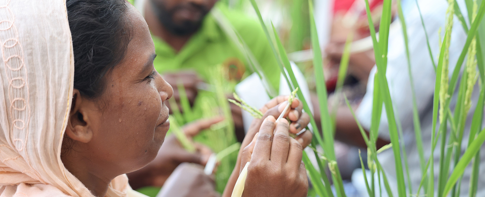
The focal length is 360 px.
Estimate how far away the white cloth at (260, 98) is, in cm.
113.9
